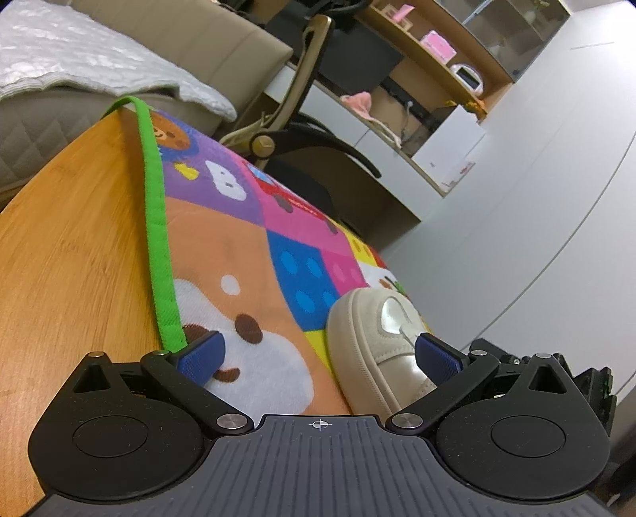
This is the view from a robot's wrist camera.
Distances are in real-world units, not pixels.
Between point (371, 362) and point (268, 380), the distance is 6 centimeters.
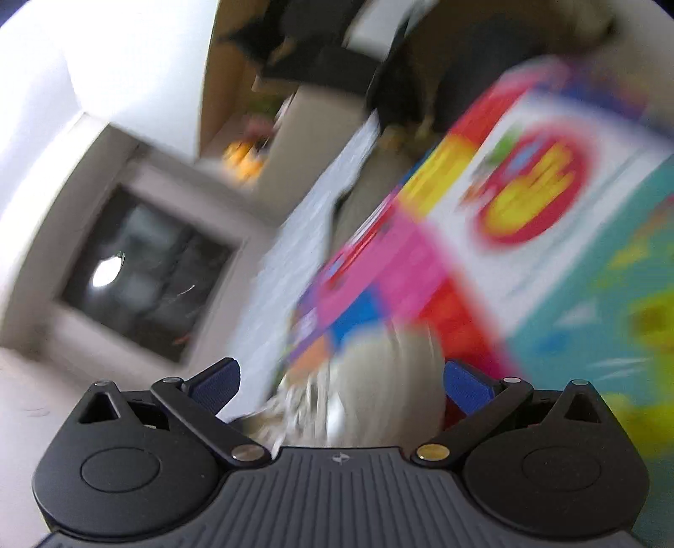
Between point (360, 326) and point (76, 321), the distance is 315 centimeters.
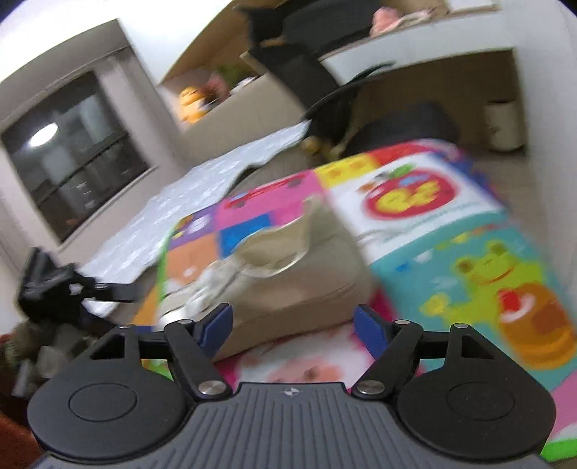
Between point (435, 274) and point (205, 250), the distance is 35 centimeters.
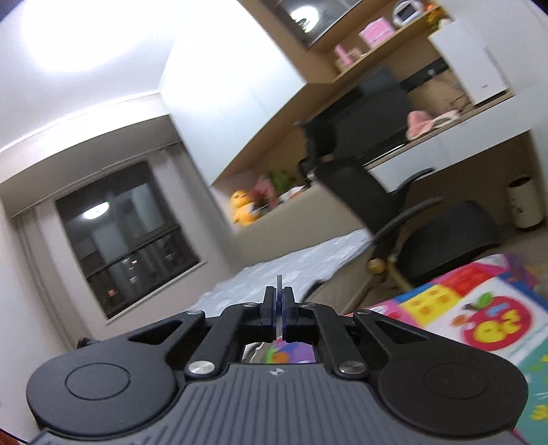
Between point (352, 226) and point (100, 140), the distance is 246 centimeters.
